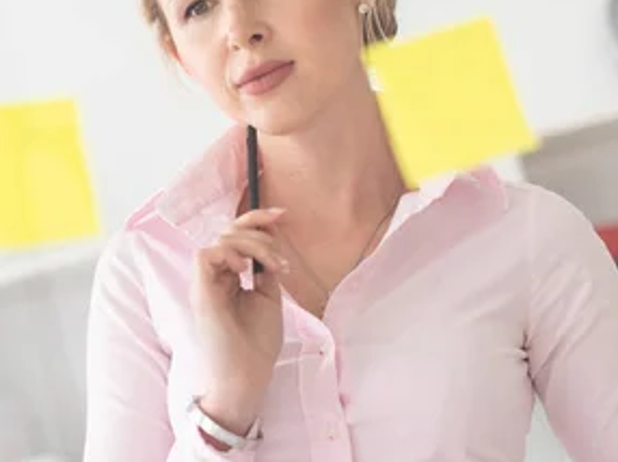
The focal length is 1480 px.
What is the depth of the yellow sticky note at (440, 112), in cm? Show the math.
Edges: (426, 33), (470, 169)
True span ≈ 13.7 cm
Apparent span = √((470 - 426)² + (169 - 33)²) = 143 px
Distance = focal length · true span / apparent span = 1480 · 13.7 / 143 = 141.8 cm
